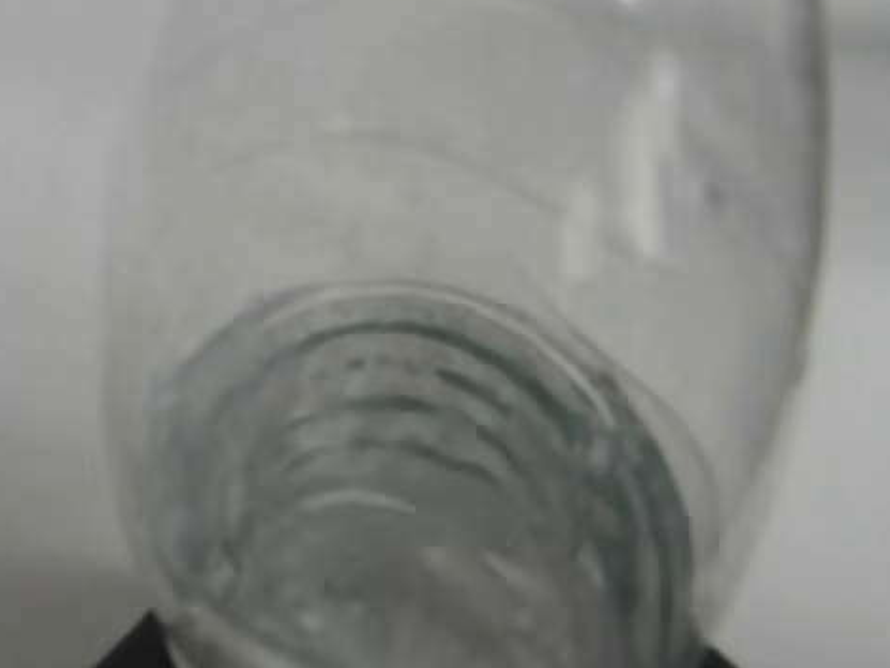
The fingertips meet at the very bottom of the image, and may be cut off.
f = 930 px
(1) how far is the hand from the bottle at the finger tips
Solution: 8.8 cm.
